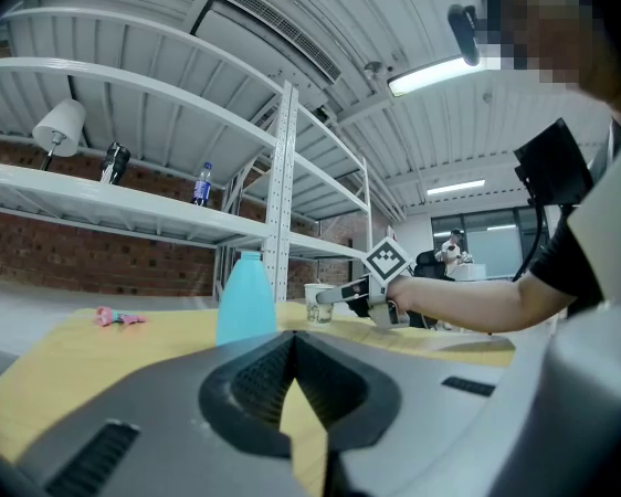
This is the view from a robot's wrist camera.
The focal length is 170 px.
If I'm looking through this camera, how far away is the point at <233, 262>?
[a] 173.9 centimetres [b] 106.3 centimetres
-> b
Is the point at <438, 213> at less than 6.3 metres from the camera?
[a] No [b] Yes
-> b
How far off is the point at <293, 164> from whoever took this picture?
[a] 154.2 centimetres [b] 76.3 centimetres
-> b
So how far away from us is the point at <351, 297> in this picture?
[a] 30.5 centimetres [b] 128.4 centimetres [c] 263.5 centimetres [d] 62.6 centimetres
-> a
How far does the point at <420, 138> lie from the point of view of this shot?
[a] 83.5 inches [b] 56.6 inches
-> a
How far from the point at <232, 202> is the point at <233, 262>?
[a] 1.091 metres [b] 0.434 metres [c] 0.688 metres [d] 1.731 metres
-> b
